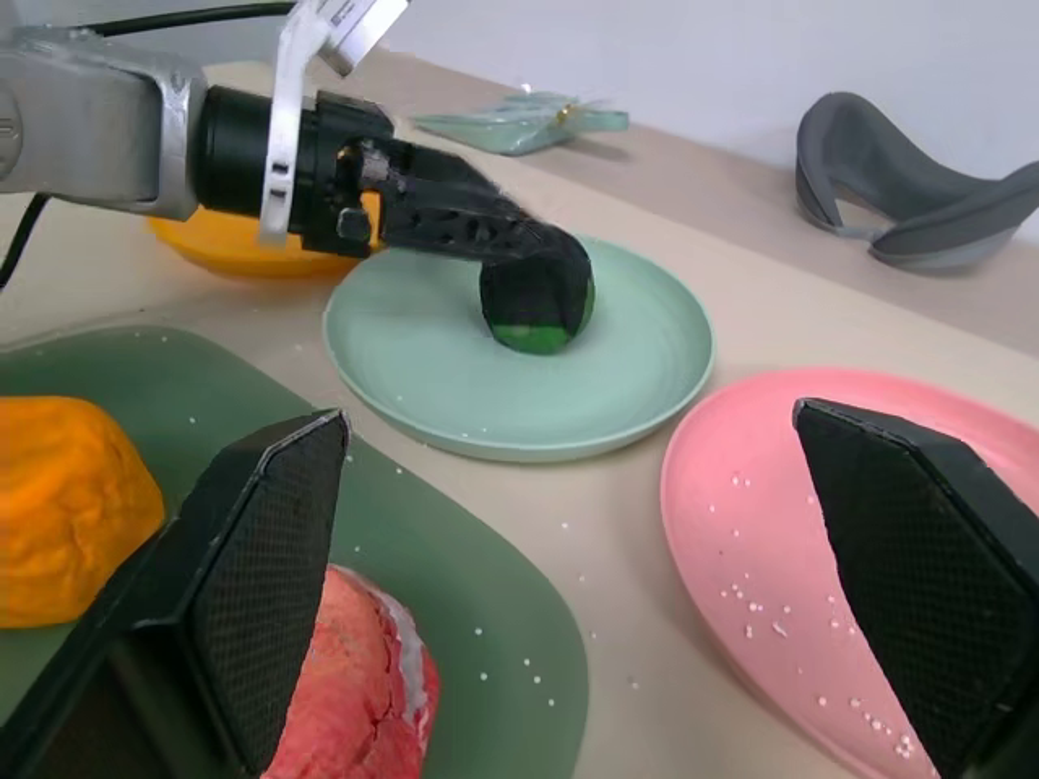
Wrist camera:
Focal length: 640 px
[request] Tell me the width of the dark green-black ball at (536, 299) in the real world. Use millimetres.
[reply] Approx. 56 millimetres
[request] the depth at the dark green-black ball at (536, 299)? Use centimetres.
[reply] Approx. 31.0 centimetres
